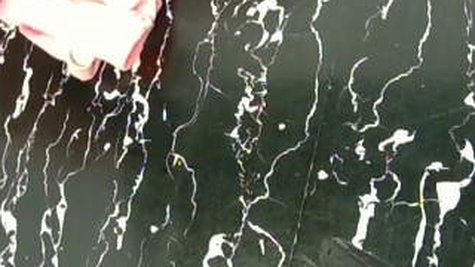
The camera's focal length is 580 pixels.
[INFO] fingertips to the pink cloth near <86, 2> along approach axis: 35.1 cm.
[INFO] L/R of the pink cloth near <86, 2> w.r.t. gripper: Left.
